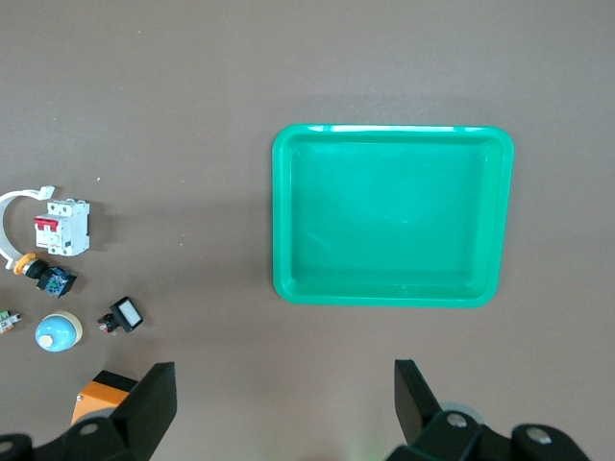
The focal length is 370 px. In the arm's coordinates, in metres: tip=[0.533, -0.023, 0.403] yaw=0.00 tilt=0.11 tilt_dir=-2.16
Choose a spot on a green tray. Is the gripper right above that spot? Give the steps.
Green tray: at (394, 128)
Spot straight below the gripper: (315, 217)
Gap right in the image ≈ 0.109 m
Gap up in the image ≈ 0.127 m
Image right, in the arm's axes = (cos(yaw), sin(yaw)) = (cos(0.00), sin(0.00)) = (1.000, 0.000)
Image up, in the arm's axes = (-sin(yaw), cos(yaw)) = (0.000, 1.000)
Move = gap right × image right + gap up × image up = 0.109 × (1.000, 0.000) + 0.127 × (0.000, 1.000) = (0.109, 0.127) m
Goal = tip + move = (0.533, -0.023) + (0.109, 0.127) = (0.642, 0.104) m
Distance to move = √(0.109² + 0.127²) = 0.167 m
Lined up (within 0.02 m)? 0.167 ≥ 0.02, so no
